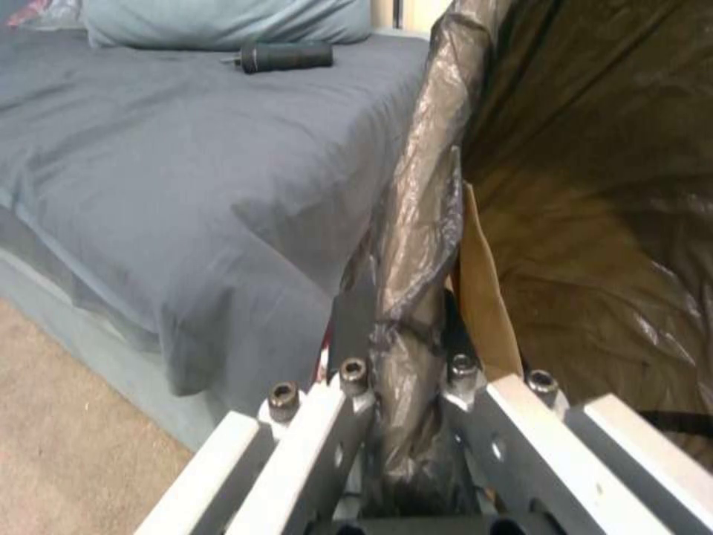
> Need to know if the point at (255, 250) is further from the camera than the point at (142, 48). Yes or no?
no
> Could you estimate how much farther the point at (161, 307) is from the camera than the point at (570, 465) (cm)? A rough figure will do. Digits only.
23
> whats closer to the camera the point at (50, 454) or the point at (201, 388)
point at (201, 388)
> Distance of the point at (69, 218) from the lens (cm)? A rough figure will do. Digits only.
34
